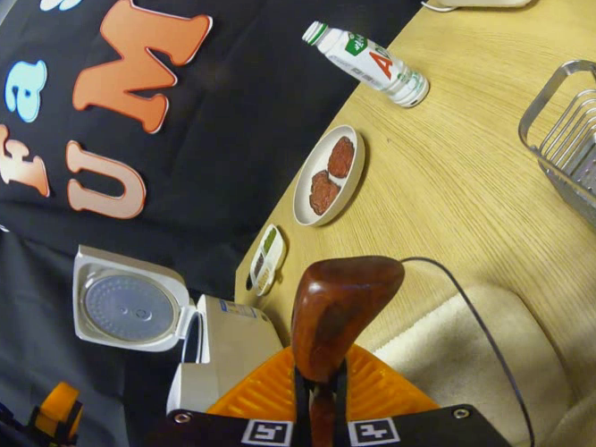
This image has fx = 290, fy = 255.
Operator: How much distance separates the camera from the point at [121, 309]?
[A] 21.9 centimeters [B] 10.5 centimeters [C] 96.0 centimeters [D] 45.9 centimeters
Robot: [D]
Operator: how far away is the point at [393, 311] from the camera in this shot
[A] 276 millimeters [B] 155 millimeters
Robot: [A]
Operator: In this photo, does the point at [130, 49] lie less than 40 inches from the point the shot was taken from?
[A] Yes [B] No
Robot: [A]
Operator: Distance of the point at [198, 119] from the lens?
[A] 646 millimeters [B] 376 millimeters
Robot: [A]
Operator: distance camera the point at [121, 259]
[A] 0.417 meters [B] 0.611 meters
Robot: [A]
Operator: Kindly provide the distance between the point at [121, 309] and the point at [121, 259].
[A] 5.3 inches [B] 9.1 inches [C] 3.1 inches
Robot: [A]
